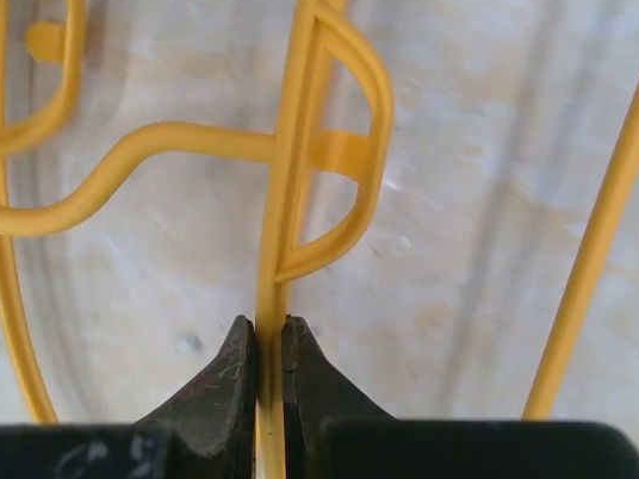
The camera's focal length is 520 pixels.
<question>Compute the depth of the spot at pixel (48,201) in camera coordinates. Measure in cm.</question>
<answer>It's 15.7 centimetres away.</answer>
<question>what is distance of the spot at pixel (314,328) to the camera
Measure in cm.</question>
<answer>Approximately 18.1 centimetres.</answer>
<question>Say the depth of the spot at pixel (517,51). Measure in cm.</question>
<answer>Close to 16.1 centimetres.</answer>
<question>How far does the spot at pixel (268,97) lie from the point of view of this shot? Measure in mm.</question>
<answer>It's about 156 millimetres away.</answer>
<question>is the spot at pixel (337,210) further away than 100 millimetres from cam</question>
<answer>yes</answer>
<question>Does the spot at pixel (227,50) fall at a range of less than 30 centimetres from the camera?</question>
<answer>yes</answer>
